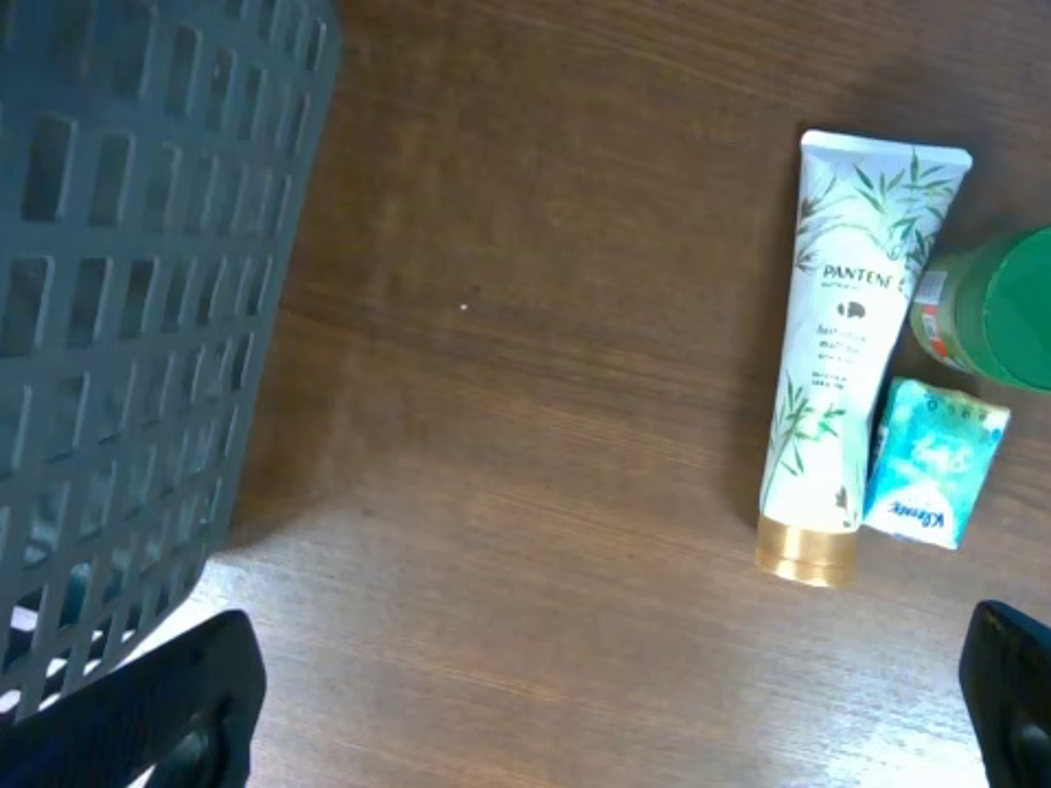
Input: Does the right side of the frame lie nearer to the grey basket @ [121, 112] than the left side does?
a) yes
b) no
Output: b) no
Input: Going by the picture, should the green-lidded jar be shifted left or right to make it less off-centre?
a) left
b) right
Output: a) left
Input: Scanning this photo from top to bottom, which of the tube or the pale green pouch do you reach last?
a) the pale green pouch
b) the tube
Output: a) the pale green pouch
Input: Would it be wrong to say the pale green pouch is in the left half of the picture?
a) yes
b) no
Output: a) yes
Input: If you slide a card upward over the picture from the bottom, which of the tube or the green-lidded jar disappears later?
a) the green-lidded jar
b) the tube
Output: b) the tube
